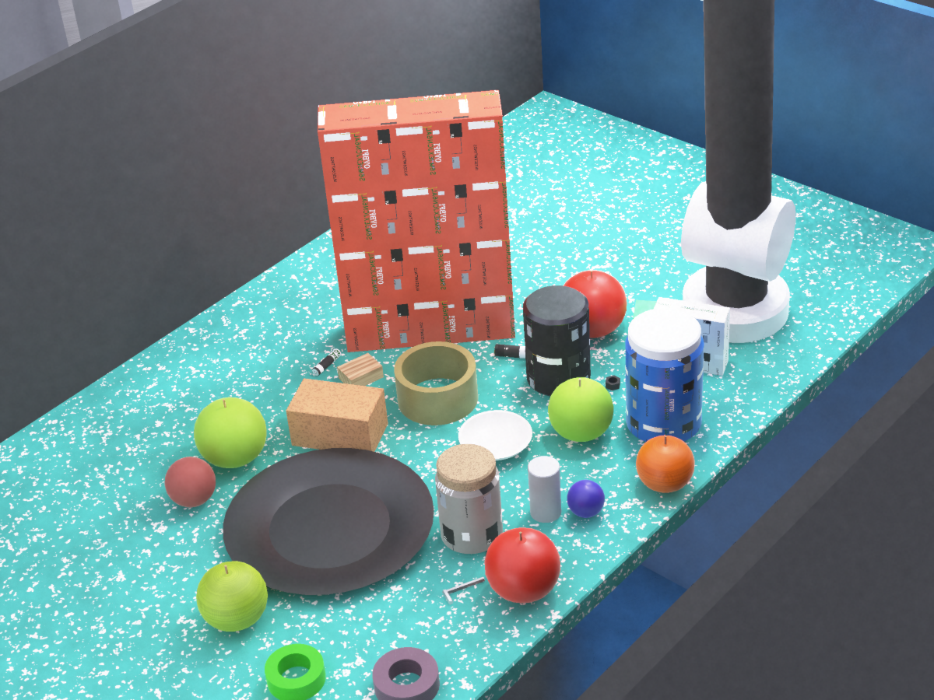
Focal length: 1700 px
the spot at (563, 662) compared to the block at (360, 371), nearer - the block at (360, 371)
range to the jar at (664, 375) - 5.9 ft
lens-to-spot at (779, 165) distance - 7.5 ft
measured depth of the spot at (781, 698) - 3.8 ft
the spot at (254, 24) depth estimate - 6.6 ft
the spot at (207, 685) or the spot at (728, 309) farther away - the spot at (728, 309)
